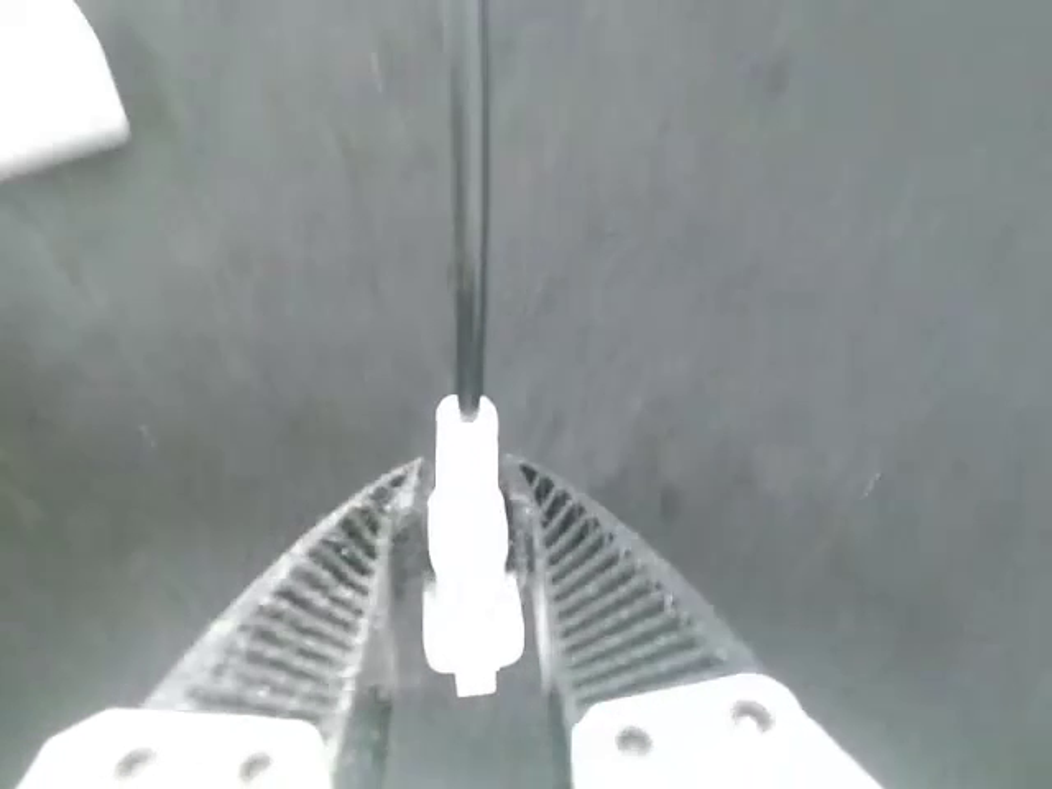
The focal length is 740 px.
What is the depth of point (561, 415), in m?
0.195
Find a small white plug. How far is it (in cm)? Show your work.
Location: (464, 543)
Endpoints: (473, 413), (473, 696)
Size in the image = 696 - 413 = 283 px
True size: about 4.5 cm
Distance from the camera = focal length * true size / size in the image = 740 * 4.5 / 283 = 11.8 cm
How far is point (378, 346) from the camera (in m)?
0.192
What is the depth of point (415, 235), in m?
0.197
